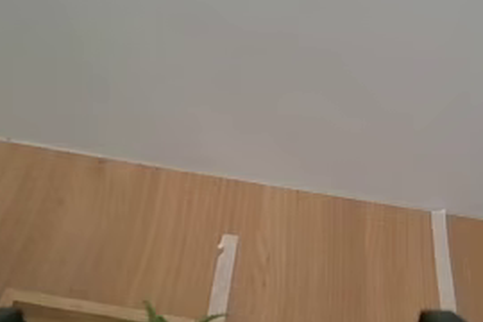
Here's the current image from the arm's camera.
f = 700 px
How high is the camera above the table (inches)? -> Approximately 15.8 inches.
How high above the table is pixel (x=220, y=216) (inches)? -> Approximately 0.0 inches.
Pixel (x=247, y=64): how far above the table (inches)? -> Approximately 4.4 inches.
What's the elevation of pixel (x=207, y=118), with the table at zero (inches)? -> Approximately 2.2 inches.
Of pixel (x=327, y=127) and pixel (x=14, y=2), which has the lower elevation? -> Pixel (x=327, y=127).
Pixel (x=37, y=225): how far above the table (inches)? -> Approximately 0.0 inches.
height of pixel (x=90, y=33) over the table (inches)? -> Approximately 4.6 inches.
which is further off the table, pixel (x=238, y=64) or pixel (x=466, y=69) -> Pixel (x=466, y=69).
